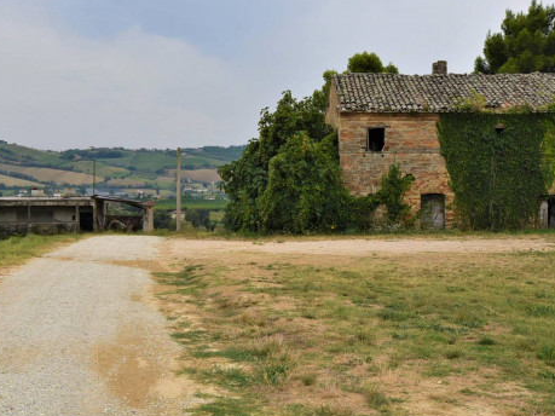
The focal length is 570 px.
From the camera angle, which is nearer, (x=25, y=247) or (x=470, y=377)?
(x=470, y=377)

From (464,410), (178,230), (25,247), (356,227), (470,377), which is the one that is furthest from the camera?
(178,230)

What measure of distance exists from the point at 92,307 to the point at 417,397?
6.60 m

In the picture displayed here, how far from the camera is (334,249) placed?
63.2ft

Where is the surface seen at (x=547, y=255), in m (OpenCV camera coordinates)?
(7.38, 1.31, 16.08)

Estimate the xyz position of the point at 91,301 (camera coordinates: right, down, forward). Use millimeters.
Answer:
(-3622, 1824, 10811)

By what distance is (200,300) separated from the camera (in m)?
11.4

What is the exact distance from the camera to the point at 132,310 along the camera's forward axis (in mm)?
10140

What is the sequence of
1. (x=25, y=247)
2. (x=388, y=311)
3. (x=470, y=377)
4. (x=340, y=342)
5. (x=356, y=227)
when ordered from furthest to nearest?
(x=356, y=227) > (x=25, y=247) > (x=388, y=311) > (x=340, y=342) > (x=470, y=377)

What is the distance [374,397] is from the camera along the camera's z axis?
5559 mm

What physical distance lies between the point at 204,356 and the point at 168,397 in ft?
5.29

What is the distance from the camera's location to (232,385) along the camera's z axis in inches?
243

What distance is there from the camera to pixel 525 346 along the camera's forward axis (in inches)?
284

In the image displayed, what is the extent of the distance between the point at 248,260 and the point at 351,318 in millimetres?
7675

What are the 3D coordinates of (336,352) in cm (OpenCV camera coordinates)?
(75, 184, 727)

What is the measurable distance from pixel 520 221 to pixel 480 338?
2209 cm

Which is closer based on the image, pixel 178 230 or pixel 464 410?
pixel 464 410

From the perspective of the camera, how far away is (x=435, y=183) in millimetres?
27587

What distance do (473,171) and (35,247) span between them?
20044mm

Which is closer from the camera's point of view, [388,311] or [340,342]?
[340,342]

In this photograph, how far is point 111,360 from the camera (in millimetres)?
6871

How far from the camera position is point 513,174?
91.3 ft

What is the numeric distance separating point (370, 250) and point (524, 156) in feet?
43.3
